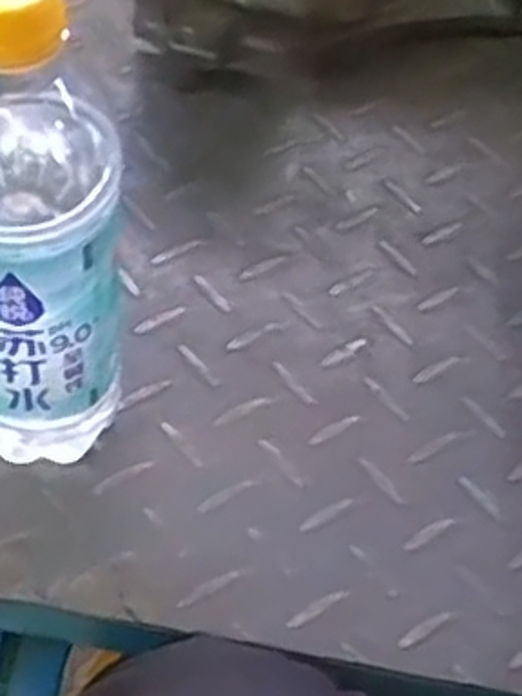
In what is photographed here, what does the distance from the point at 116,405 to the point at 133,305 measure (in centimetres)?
5.2

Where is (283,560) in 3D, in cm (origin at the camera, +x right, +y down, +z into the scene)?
(0.8, 7.9, 40.6)

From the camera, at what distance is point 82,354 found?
1.178 feet

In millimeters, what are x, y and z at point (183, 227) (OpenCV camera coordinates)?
(-36, -55, 495)

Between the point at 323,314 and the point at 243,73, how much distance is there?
14.1 centimetres

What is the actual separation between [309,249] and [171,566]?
16.5 centimetres

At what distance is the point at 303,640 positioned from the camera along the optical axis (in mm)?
391

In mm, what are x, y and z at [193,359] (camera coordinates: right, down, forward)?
(-29, 5, 452)

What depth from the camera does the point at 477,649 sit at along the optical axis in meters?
0.399

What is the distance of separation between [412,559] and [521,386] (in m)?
0.098

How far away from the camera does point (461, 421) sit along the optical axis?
1.491 feet

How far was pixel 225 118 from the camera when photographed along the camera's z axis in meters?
0.534

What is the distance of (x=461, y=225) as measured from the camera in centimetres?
51.4

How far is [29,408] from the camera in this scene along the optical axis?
1.229ft

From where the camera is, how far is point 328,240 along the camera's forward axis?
0.499m

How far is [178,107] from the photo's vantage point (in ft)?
1.748

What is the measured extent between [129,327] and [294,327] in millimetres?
71

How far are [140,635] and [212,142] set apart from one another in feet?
0.801
